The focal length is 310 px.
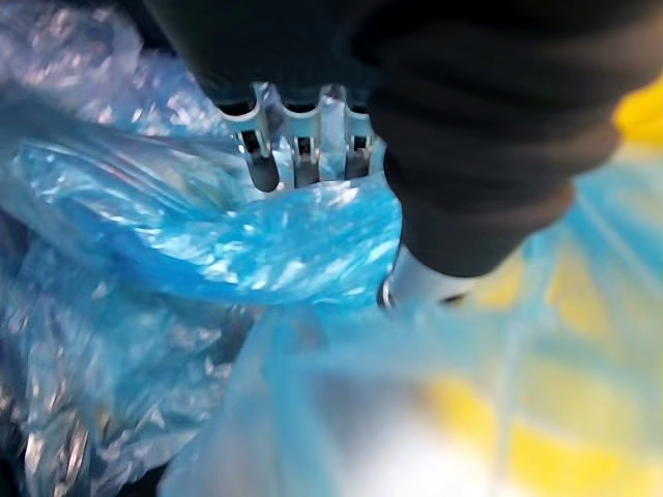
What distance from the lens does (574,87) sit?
0.04m

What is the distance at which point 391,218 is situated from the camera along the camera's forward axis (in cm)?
12.2

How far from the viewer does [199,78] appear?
65 mm

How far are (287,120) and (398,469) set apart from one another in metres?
0.17

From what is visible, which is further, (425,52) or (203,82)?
(203,82)

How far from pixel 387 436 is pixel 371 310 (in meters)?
0.06

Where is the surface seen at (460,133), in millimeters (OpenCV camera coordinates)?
(18, -19, 47)

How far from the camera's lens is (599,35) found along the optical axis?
0.107 ft

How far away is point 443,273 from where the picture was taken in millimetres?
79

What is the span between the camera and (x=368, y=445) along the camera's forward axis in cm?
14.3

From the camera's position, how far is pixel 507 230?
2.46 inches

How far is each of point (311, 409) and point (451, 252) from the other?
0.308 ft

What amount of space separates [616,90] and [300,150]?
4.72 inches

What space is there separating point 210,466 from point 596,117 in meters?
0.16

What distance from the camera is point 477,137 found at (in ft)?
0.15

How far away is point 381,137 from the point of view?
54 millimetres

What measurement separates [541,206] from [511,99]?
0.03 m

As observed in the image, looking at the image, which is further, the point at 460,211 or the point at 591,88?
the point at 460,211

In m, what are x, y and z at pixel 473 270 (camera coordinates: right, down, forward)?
(0.033, 0.003, 0.077)

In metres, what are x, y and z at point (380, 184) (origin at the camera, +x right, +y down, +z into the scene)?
(0.016, -0.030, 0.127)
